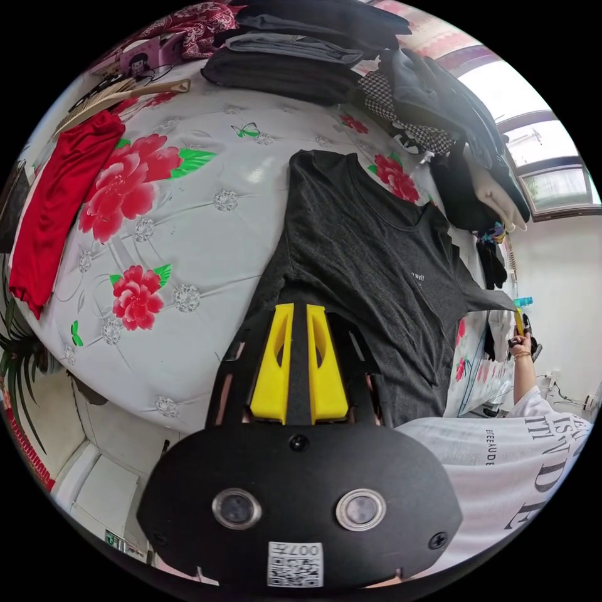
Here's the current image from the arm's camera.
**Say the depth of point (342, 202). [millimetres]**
246 millimetres

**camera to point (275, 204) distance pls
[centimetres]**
21.9 centimetres

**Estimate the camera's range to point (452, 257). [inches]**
13.9 inches

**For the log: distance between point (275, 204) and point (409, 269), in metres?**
0.261 metres

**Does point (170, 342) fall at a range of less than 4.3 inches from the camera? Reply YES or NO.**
NO

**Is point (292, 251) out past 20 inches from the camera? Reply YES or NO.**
NO

